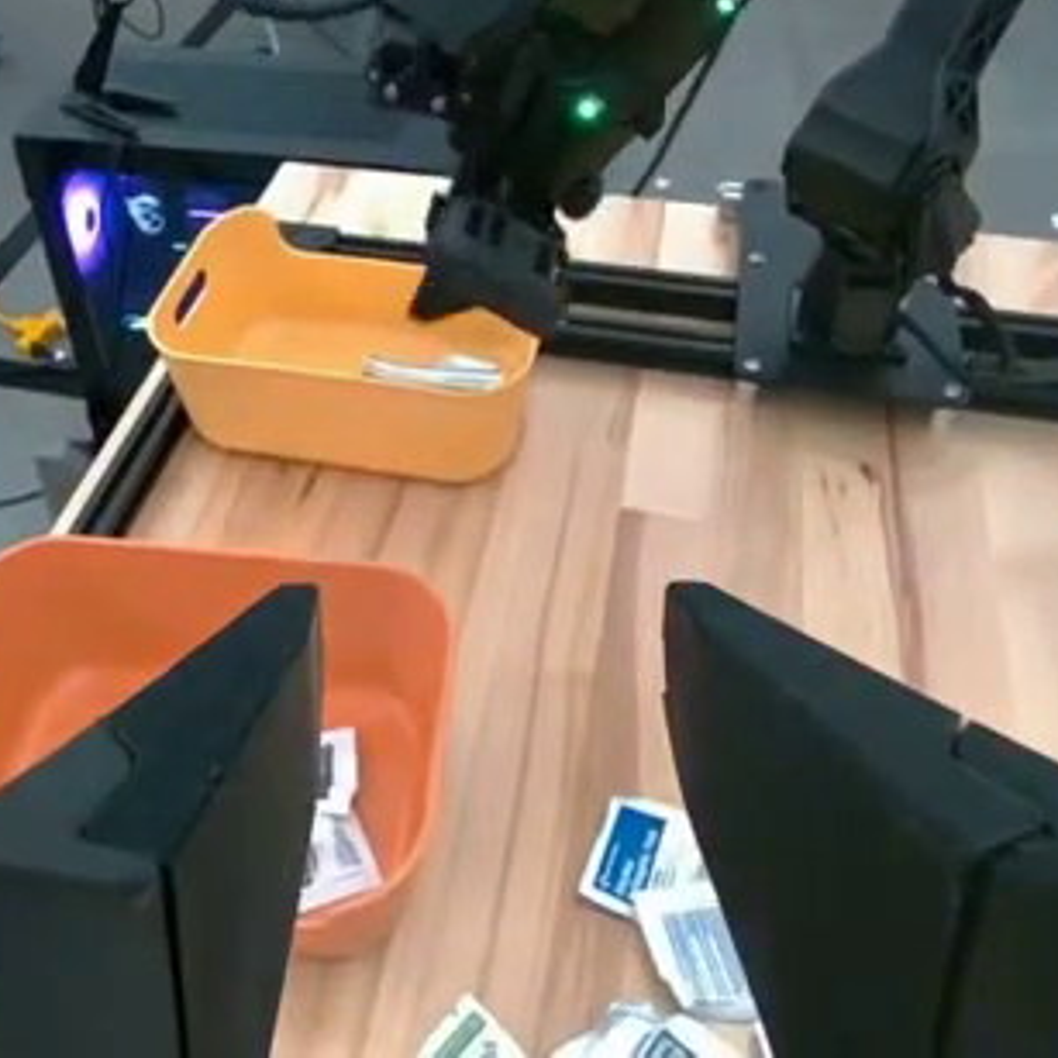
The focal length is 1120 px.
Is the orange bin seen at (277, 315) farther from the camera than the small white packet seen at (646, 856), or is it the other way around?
the orange bin
